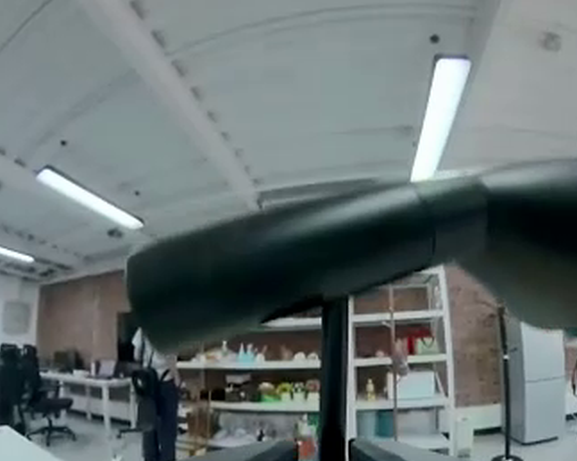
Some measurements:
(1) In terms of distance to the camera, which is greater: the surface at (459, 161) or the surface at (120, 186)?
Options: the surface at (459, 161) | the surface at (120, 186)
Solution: the surface at (120, 186)
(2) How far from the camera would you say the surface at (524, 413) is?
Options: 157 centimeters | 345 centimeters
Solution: 157 centimeters
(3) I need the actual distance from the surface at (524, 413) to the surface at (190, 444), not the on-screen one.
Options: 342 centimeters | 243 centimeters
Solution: 342 centimeters
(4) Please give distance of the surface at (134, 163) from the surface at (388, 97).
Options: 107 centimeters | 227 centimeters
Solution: 227 centimeters
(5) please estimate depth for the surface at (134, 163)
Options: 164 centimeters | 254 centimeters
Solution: 254 centimeters
